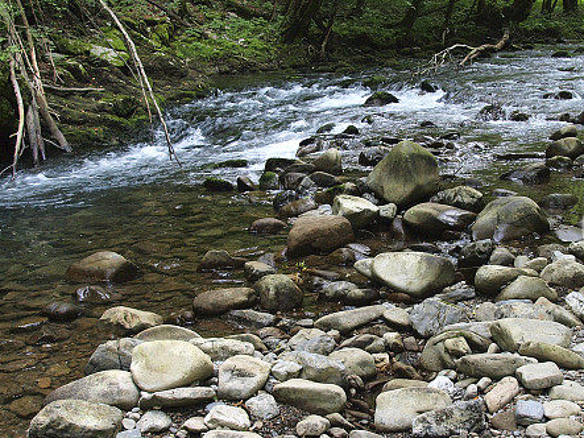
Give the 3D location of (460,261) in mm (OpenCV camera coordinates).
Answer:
(1579, 400, 5510)

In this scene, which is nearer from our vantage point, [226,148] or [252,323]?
[252,323]

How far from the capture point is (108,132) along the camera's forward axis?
34.4 ft

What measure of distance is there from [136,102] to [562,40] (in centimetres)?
1494

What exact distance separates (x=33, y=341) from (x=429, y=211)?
388 centimetres

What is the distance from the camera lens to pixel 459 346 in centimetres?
373

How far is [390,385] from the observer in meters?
3.53

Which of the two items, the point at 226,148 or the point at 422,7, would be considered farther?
the point at 422,7

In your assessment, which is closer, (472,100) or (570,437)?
(570,437)

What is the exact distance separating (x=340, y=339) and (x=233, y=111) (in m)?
8.33

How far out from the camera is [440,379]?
350cm

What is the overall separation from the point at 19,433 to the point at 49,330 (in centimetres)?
129

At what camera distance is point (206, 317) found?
4853 mm

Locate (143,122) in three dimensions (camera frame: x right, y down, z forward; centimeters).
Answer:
(-258, -170, 1089)

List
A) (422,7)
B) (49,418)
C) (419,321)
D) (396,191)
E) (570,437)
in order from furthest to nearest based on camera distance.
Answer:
(422,7)
(396,191)
(419,321)
(49,418)
(570,437)

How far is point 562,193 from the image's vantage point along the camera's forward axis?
6.95 m

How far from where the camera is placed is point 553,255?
515 centimetres

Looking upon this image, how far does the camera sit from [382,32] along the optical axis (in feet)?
61.3

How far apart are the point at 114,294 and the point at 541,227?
410 cm

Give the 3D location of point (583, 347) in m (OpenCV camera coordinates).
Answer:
(1.80, 0.79, 3.57)

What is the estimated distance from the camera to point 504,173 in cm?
783

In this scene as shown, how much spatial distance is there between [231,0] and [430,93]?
8526mm

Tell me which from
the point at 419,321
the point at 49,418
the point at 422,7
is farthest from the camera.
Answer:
the point at 422,7
